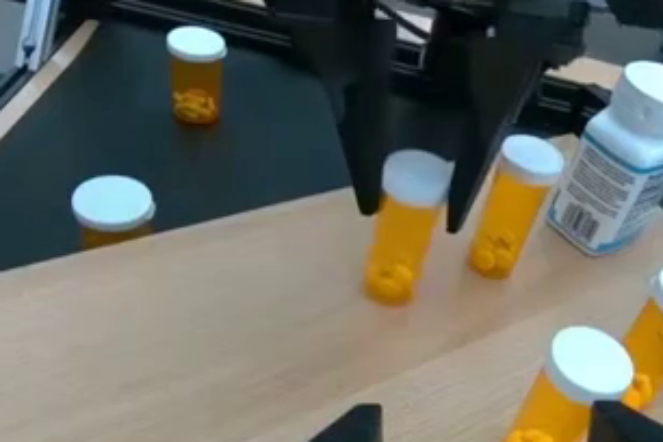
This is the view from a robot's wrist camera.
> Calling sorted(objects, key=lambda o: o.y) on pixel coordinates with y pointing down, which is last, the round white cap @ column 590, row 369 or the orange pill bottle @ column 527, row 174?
The round white cap
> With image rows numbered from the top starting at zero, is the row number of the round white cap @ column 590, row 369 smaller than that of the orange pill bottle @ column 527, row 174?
No
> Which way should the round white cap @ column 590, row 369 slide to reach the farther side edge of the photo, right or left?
Left
